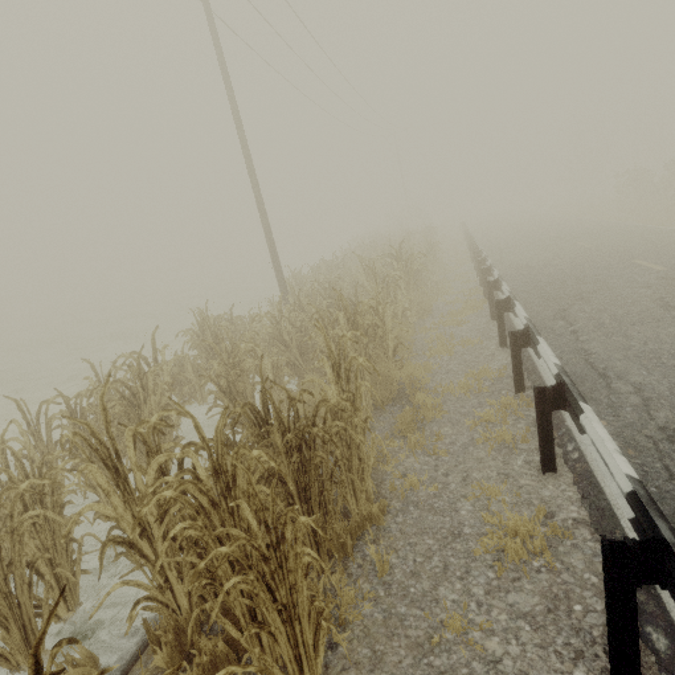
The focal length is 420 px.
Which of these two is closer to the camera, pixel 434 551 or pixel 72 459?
pixel 434 551

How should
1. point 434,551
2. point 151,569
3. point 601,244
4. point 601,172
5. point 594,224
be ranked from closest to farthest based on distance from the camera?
point 151,569 < point 434,551 < point 601,244 < point 594,224 < point 601,172

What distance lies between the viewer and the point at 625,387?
551 cm

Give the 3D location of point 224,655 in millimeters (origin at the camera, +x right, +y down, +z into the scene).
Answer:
(-763, 2102, 2930)

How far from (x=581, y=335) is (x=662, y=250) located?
8183mm

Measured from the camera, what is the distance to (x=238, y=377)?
674cm

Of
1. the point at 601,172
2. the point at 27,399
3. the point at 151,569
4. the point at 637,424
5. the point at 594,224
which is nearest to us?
the point at 151,569

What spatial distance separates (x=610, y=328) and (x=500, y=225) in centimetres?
3029

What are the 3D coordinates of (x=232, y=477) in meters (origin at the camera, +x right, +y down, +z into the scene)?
(-0.66, 0.86, 2.66)

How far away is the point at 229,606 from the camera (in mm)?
3002

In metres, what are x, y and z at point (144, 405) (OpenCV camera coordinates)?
(-2.70, 0.94, 5.84)

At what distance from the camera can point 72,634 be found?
4054mm

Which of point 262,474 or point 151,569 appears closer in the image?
point 151,569

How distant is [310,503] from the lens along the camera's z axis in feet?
11.8

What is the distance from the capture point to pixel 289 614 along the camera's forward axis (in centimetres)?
255

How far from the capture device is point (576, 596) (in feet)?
10.4

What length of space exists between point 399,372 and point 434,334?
3750mm

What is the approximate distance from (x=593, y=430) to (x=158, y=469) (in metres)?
3.32

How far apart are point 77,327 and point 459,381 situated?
93.2 ft

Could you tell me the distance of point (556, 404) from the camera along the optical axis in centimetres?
423

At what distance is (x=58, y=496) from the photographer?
155 inches

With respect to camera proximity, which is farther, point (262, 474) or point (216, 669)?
point (262, 474)
